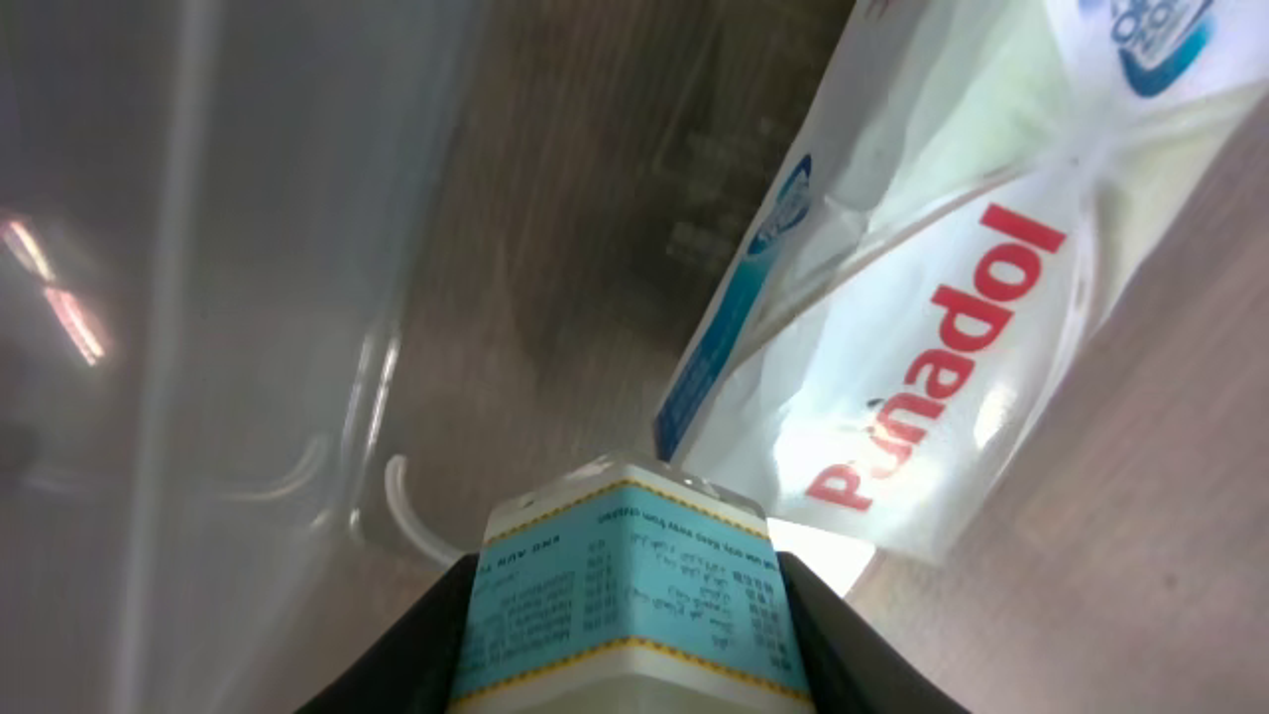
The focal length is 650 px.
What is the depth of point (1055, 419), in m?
0.131
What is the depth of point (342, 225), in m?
0.111
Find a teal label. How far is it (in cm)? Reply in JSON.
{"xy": [631, 572], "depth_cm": 6.9}
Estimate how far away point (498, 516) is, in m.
0.086
